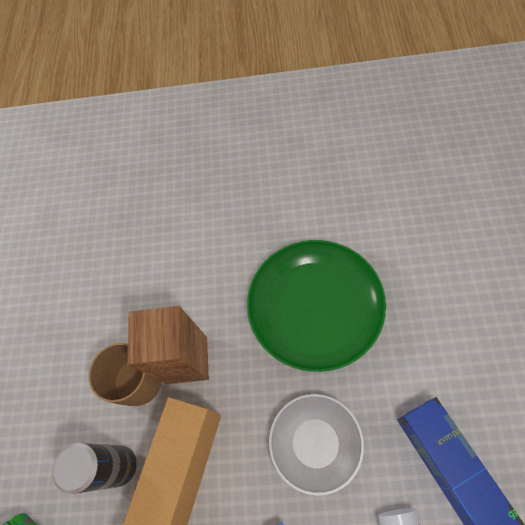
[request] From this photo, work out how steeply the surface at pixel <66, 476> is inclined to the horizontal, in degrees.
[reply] 0
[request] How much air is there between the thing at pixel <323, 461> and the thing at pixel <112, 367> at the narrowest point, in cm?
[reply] 17.4
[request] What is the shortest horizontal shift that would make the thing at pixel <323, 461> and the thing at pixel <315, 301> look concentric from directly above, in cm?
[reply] 19.4
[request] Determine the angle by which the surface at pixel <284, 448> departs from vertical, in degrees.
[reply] 58
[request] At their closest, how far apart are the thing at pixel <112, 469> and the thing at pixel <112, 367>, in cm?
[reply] 5.1
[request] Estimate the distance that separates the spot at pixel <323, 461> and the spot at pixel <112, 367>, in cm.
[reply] 32.6
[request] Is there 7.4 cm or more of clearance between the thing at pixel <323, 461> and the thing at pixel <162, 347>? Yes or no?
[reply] yes
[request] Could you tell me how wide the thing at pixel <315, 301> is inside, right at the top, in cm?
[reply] 19.8
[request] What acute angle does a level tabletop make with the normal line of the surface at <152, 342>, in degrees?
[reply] 90
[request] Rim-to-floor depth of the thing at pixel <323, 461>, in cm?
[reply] 2.9
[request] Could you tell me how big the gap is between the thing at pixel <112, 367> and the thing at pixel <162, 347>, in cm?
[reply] 0.4
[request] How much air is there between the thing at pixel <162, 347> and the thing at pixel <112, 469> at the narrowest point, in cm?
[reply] 9.9
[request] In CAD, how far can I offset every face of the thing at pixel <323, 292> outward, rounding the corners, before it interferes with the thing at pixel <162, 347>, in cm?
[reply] 7.0
